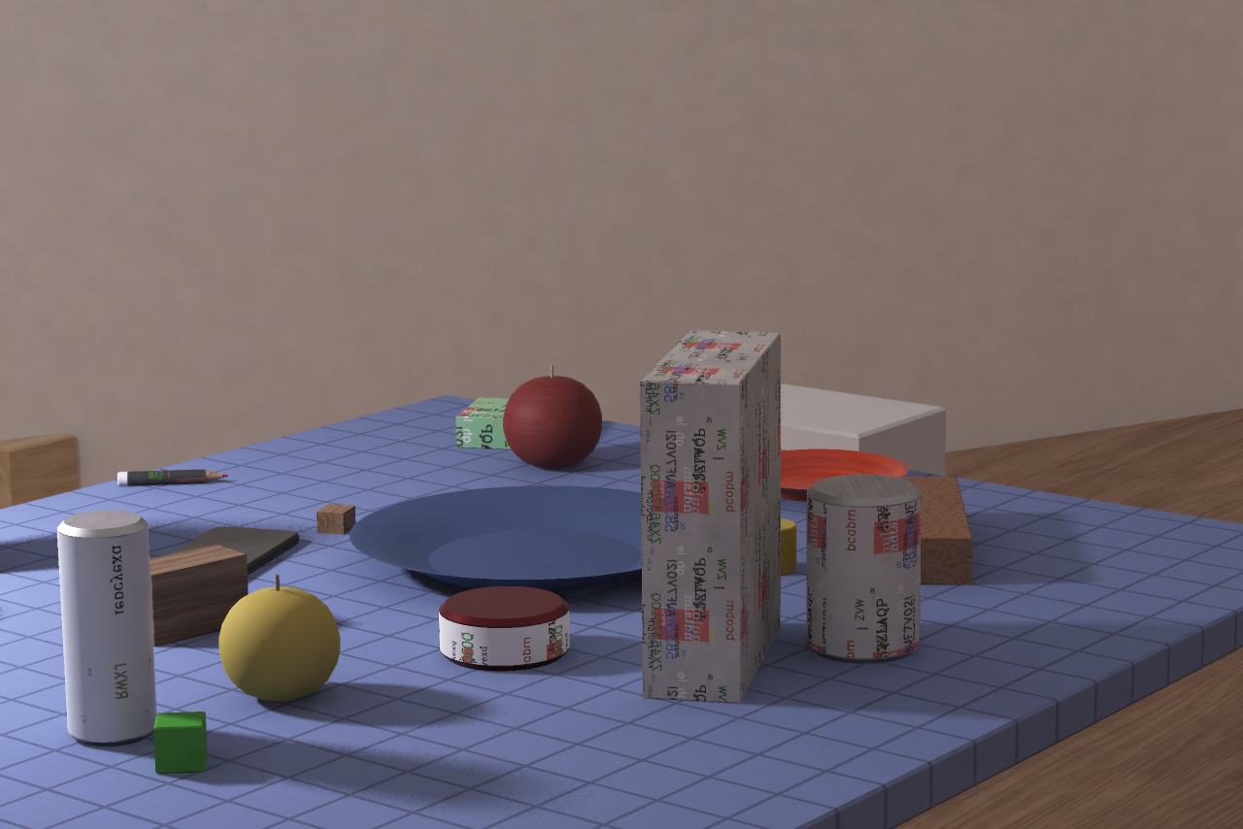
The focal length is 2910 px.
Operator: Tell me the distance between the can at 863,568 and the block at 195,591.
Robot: 0.45 m.
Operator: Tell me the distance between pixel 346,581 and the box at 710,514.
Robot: 0.40 m.
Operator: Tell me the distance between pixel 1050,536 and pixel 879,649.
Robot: 0.35 m.
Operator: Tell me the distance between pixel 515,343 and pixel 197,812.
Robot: 3.36 m.
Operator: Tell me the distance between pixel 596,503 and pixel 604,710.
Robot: 0.45 m.
